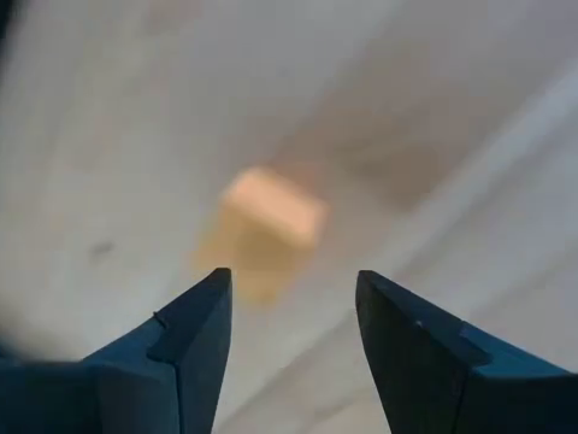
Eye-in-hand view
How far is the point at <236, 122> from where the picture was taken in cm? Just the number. 13.0
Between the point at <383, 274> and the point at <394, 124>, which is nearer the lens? point at <394, 124>
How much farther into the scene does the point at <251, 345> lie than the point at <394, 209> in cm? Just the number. 3.5
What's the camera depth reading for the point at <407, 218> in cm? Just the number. 13.3
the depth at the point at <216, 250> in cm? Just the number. 15.1
